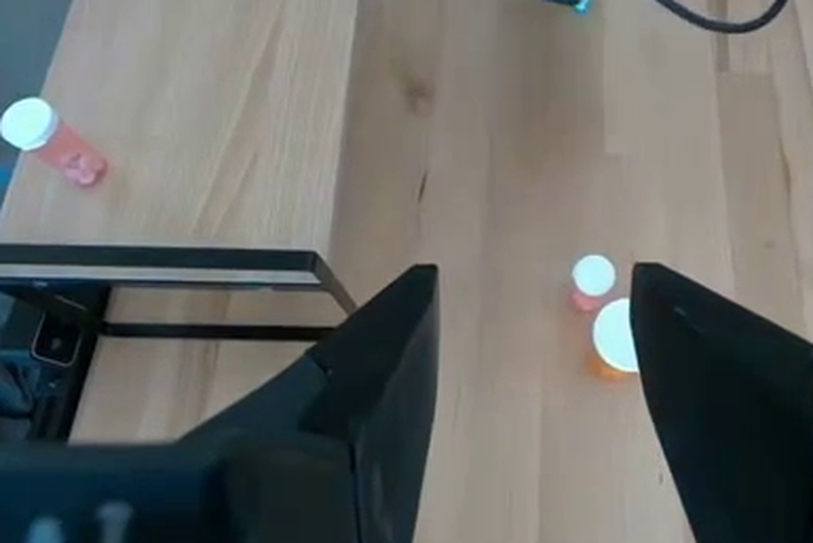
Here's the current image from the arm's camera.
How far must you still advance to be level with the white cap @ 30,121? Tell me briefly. Around 9.5 inches forward.
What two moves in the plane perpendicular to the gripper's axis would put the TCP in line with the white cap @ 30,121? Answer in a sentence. The sideways and vertical offset from the gripper's axis to the white cap @ 30,121 is 9.3 inches to the left and 1.7 inches down.
